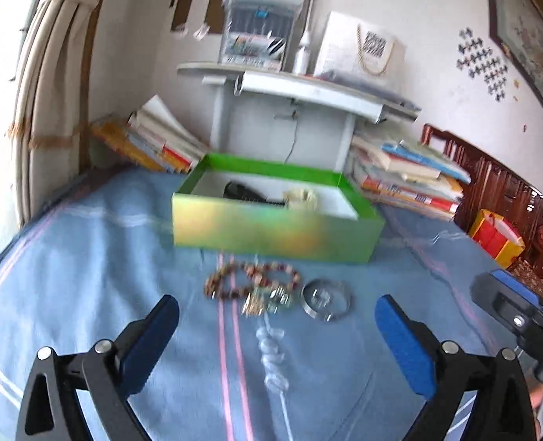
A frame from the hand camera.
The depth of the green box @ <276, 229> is 0.29 m.
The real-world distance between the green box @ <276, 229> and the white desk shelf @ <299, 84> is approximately 0.23 m.
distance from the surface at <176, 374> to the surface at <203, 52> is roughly 0.68 m
